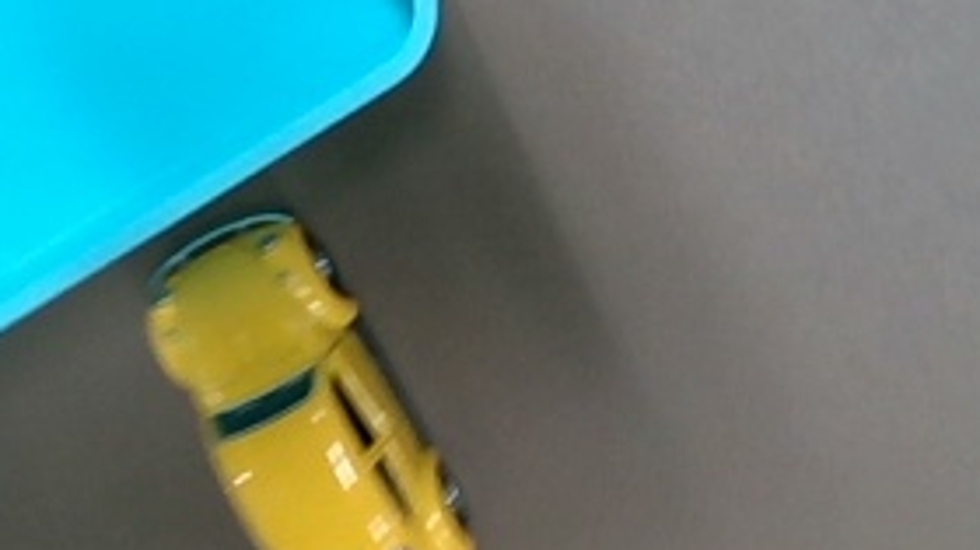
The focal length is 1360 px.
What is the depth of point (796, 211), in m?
0.33
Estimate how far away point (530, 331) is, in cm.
34.7
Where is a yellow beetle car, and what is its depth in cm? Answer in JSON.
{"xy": [313, 425], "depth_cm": 31.9}
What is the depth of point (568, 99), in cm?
33.3
